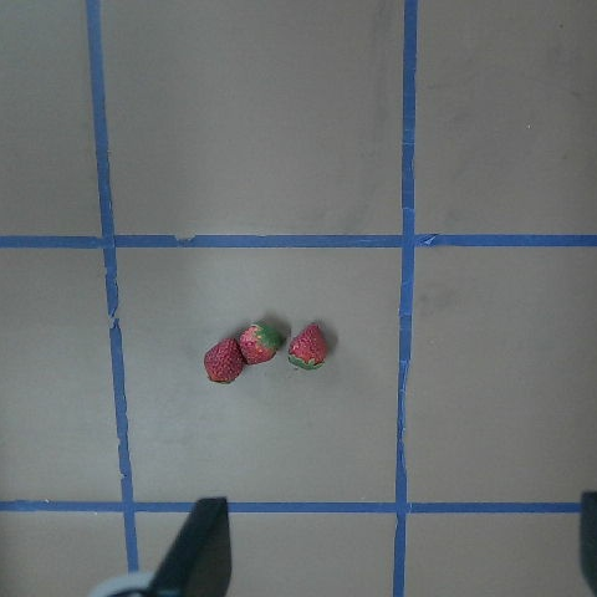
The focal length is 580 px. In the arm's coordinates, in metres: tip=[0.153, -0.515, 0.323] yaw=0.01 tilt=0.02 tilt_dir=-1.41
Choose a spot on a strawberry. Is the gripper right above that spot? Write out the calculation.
Strawberry: pixel (307, 348)
Going straight down, the gripper lands at: (374, 320)
Gap right in the image ~ -0.054 m
Gap up in the image ~ -0.017 m
Image right, in the arm's axes = (cos(yaw), sin(yaw)) = (cos(0.01), sin(0.01)) = (1.000, 0.010)
Image up, in the arm's axes = (-sin(yaw), cos(yaw)) = (-0.010, 1.000)
Move = gap right * image right + gap up * image up = -0.054 * (1.000, 0.010) + (-0.017) * (-0.010, 1.000) = (-0.054, -0.018) m
Goal = tip + move = (0.153, -0.515) + (-0.054, -0.018) = (0.099, -0.533) m
Distance to move = sqrt((-0.054)**2 + (-0.018)**2) = 0.057 m
Lined up (within 0.02 m)? 0.057 >= 0.02, so no
